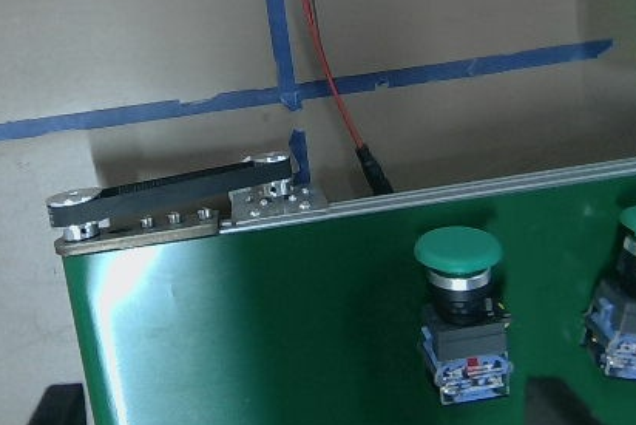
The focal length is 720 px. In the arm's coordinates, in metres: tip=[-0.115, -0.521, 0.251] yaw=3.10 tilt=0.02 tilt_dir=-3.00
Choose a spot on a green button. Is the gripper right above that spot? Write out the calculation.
Green button: at (453, 251)
Where the gripper would land: (265, 216)
Error right in the image ≈ 0.085 m
Error up in the image ≈ -0.014 m
Image right, in the arm's axes = (cos(yaw), sin(yaw)) = (cos(3.10), sin(3.10)) = (-0.999, 0.042)
Image up, in the arm's axes = (-sin(yaw), cos(yaw)) = (-0.042, -0.999)
Move = error right · image right + error up · image up = 0.085 · (-0.999, 0.042) + (-0.014) · (-0.042, -0.999) = (-0.084, 0.018) m
Goal = tip + move = (-0.115, -0.521) + (-0.084, 0.018) = (-0.199, -0.503) m
Distance to move = √((-0.084)² + 0.018²) = 0.086 m
Lined up (within 0.02 m)? 0.086 ≥ 0.02, so no
